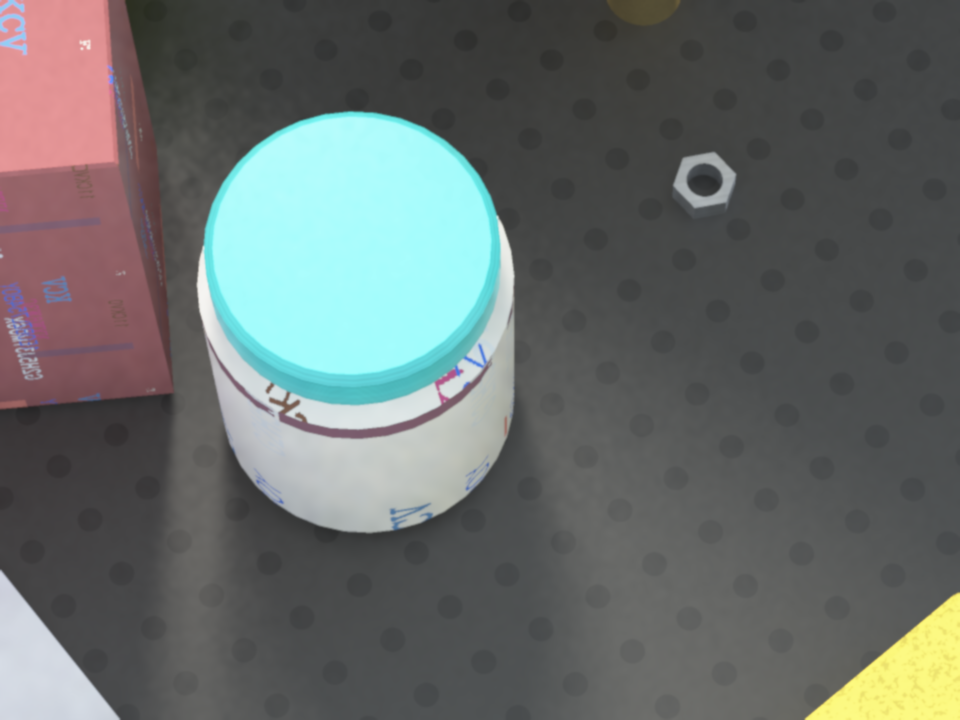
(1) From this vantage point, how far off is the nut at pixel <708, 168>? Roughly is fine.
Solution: 88 cm
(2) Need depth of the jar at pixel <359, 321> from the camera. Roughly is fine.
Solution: 78 cm
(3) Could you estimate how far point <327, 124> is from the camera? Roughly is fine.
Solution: 79 cm
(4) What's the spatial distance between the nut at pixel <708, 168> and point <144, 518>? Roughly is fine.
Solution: 15 cm
